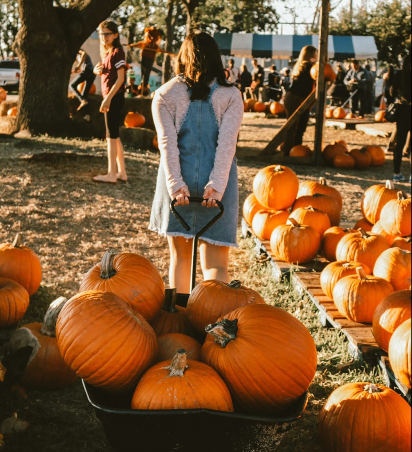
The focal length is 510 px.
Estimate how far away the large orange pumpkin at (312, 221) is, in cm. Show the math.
Endpoints: (292, 211), (330, 227)
True size ~ 35.3 cm
Apparent size = sqrt((330 - 292)**2 + (227 - 211)**2) = 41 px
Distance from the camera = focal length * true size / apparent size = 510 * 35.3 / 41 = 439.1 cm
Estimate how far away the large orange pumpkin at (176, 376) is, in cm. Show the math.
Endpoints: (131, 400), (232, 403)
True size ~ 31.0 cm
Apparent size = sqrt((232 - 131)**2 + (403 - 400)**2) = 101 px
Distance from the camera = focal length * true size / apparent size = 510 * 31.0 / 101 = 156.5 cm
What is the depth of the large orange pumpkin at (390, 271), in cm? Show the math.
Endpoints: (396, 246), (396, 290)
True size ~ 28.5 cm
Apparent size = 290 - 246 = 44 px
Distance from the camera = focal length * true size / apparent size = 510 * 28.5 / 44 = 330.3 cm
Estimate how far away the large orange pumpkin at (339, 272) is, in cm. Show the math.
Endpoints: (323, 292), (366, 265)
True size ~ 35.0 cm
Apparent size = sqrt((366 - 323)**2 + (292 - 265)**2) = 51 px
Distance from the camera = focal length * true size / apparent size = 510 * 35.0 / 51 = 350.0 cm
